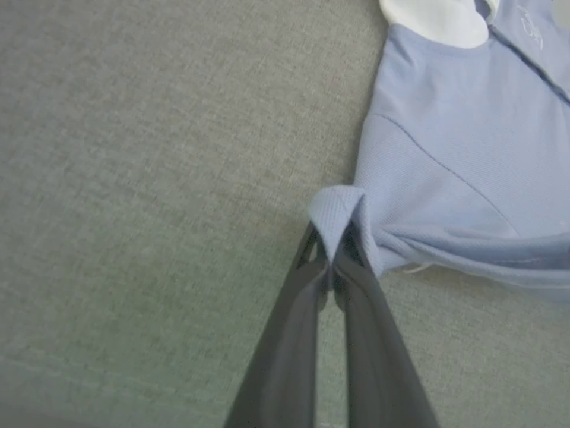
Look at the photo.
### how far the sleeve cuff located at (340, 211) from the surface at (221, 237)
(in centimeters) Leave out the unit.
5.0

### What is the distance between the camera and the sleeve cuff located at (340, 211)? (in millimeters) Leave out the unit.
93

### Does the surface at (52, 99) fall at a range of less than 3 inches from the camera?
No

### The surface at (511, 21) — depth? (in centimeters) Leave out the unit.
19.0

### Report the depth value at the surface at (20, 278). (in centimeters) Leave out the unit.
10.0

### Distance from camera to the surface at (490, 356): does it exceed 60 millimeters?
Yes

